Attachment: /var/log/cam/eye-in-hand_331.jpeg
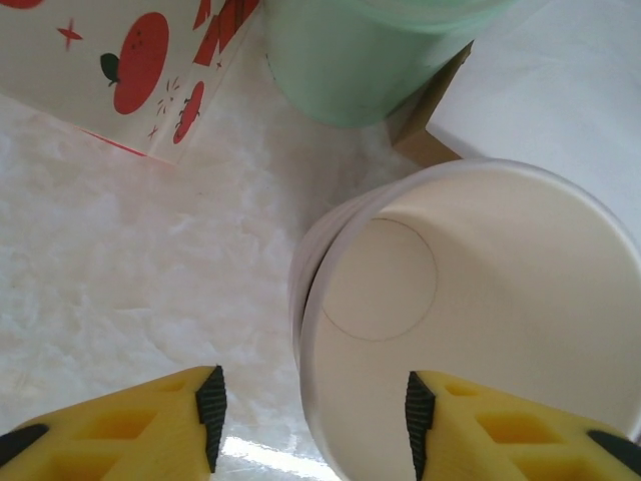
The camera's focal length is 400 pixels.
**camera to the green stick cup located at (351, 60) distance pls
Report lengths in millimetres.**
157 millimeters

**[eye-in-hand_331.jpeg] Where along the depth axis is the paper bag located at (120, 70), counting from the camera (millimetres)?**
132 millimeters

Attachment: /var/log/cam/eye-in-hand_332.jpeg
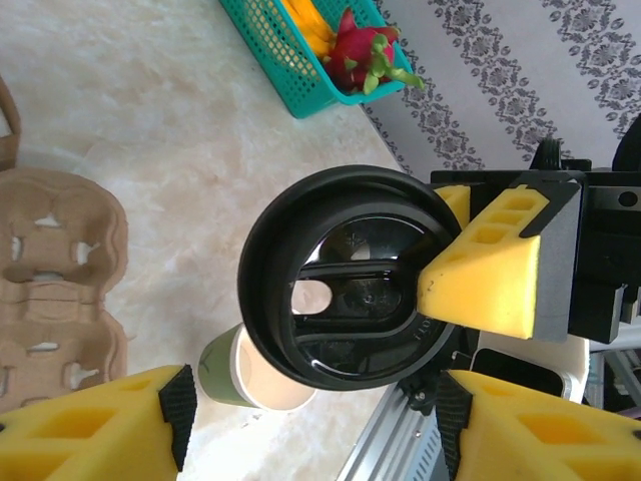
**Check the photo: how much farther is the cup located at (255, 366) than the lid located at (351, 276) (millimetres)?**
180 millimeters

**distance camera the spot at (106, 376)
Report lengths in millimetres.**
303 millimeters

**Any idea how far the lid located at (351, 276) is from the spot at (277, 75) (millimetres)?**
523 millimeters

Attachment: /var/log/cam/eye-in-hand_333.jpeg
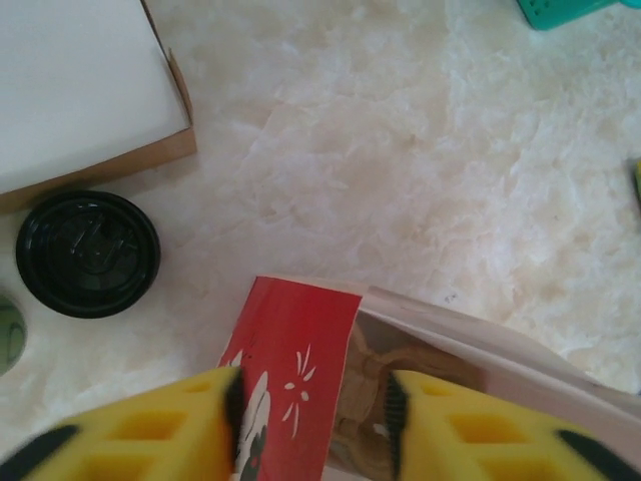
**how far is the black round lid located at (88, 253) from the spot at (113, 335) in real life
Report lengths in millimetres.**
67 millimeters

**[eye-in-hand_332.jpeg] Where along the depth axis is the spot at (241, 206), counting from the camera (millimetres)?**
491 millimeters

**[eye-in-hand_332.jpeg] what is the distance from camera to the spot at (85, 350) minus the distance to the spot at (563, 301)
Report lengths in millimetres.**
186 millimeters

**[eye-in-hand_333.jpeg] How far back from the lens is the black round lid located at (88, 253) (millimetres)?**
283 millimeters

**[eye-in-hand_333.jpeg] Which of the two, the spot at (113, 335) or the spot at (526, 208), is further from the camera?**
the spot at (526, 208)

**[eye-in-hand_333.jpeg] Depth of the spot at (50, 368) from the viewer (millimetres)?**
290 millimeters

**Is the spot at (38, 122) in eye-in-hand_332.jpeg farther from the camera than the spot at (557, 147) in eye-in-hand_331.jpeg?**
yes

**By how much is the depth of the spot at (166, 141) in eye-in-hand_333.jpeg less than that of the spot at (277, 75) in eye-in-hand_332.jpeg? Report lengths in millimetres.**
310 millimeters

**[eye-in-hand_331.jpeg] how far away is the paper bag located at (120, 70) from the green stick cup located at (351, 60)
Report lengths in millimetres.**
86 millimeters

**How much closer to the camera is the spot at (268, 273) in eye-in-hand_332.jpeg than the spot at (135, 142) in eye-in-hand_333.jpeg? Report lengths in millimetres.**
145 millimeters

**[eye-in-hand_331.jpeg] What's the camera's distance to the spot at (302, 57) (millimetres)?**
180 millimeters

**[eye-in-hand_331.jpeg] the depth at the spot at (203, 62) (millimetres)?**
204 millimeters

